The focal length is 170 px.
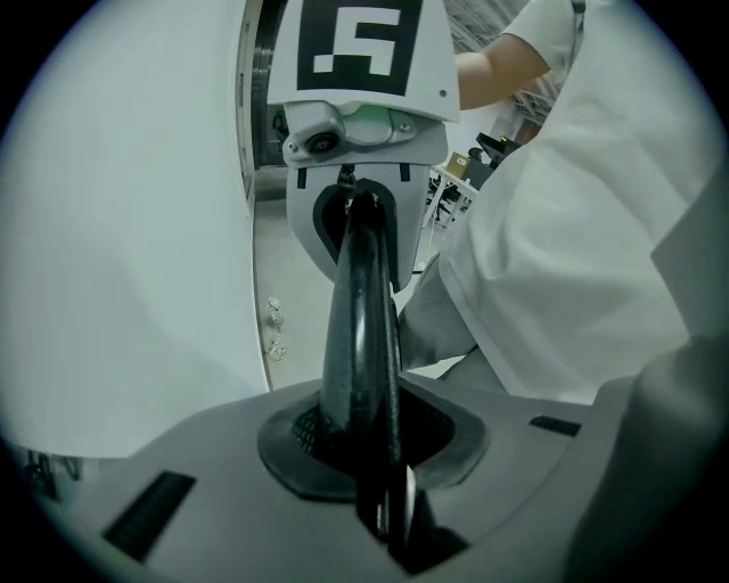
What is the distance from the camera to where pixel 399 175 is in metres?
0.103

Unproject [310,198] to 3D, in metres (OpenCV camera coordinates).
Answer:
(-0.041, -0.066, 0.114)

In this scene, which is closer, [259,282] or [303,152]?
[303,152]

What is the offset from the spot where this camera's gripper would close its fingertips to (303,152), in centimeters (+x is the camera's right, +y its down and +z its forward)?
(-5.0, -14.4, -1.8)

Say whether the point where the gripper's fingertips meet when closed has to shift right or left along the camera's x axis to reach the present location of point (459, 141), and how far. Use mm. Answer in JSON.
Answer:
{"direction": "right", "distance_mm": 1587}

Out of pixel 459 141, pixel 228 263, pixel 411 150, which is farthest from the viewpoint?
pixel 459 141

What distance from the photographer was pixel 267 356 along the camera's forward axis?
0.852 metres

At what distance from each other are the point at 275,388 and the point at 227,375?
0.502 meters

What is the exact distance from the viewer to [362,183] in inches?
4.37

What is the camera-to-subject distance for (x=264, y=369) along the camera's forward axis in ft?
2.580

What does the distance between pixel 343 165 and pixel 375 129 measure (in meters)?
0.032

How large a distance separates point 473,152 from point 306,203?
300.0 cm

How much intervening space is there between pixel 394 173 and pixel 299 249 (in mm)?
1476

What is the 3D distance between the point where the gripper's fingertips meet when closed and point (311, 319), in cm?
103.8

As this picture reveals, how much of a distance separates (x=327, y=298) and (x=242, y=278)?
0.565 m

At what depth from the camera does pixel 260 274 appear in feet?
3.870

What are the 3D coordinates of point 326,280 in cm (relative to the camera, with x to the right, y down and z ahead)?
(-30.8, -5.9, 128.7)

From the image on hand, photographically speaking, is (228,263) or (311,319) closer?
(228,263)

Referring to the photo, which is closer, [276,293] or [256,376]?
[256,376]

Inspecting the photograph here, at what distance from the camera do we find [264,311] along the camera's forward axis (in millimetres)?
1020

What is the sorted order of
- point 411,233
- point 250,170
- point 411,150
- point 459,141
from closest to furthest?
point 411,150
point 411,233
point 250,170
point 459,141

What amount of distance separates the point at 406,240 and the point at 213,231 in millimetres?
699

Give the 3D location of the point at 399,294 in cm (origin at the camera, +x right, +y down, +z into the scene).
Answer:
(25.8, 4.7, 135.9)

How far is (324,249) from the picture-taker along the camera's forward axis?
13.6 centimetres

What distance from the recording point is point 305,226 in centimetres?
12.6

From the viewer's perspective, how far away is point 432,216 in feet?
7.840

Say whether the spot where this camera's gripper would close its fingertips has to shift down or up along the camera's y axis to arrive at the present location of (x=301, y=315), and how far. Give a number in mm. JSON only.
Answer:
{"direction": "down", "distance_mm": 125}
